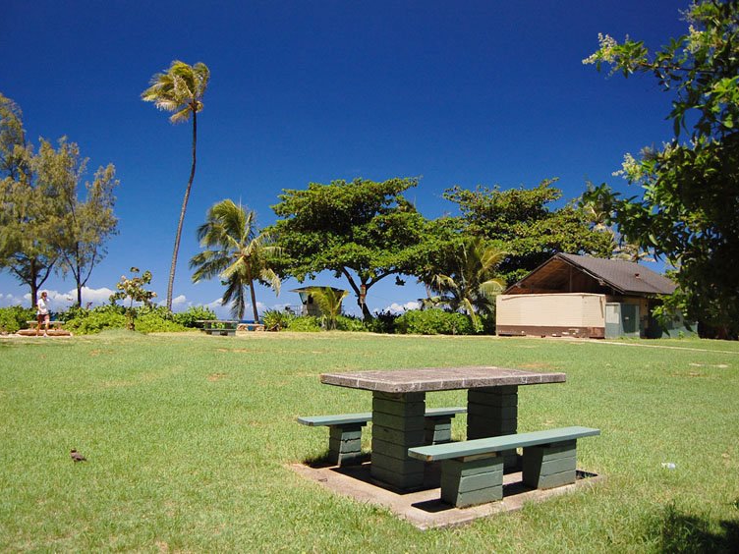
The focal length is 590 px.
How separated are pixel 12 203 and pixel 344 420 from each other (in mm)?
32001

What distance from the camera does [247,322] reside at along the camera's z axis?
36.2 meters

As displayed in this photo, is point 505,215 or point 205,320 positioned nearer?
point 205,320

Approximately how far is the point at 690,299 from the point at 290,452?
4.26 meters

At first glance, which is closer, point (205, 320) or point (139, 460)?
point (139, 460)

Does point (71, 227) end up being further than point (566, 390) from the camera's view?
Yes

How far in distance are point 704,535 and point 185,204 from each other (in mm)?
32777

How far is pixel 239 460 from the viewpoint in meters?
5.74

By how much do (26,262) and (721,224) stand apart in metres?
36.8

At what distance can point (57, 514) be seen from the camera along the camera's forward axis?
4.20 meters

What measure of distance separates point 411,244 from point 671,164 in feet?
117

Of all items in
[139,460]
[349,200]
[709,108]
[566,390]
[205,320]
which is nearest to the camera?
[709,108]

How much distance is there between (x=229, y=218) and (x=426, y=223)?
1307cm

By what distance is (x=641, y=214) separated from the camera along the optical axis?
122 inches

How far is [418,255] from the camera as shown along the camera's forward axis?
35.5 metres

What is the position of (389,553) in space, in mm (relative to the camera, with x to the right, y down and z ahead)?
(124, 1696, 3646)

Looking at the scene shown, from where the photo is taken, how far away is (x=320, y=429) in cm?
741

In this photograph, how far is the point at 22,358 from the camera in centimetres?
1404

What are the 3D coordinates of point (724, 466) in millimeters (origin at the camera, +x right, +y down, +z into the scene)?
(3585, 1909, 6000)

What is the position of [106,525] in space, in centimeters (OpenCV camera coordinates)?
(-176, 167, 399)

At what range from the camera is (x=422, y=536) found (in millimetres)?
3928

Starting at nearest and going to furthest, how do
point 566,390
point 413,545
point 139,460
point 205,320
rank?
point 413,545, point 139,460, point 566,390, point 205,320

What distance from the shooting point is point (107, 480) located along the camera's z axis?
4981mm
